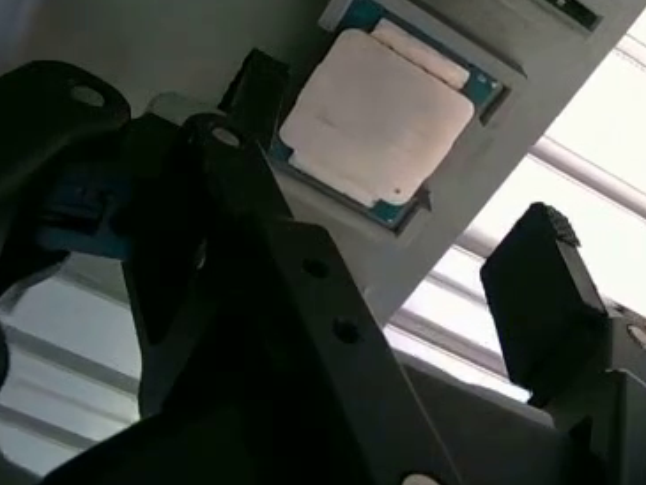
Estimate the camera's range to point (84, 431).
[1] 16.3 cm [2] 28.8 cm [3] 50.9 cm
[2]
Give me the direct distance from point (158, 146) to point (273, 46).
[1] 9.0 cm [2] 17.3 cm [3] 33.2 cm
[1]
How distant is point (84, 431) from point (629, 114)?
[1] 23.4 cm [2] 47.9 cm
[1]
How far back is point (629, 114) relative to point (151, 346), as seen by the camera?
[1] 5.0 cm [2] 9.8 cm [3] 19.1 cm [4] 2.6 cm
[2]
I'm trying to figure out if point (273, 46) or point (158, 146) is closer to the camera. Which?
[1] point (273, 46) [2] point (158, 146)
[2]
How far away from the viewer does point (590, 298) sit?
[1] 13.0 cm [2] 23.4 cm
[1]
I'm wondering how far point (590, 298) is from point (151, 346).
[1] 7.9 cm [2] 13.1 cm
[1]
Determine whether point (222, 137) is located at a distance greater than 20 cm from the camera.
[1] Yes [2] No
[2]
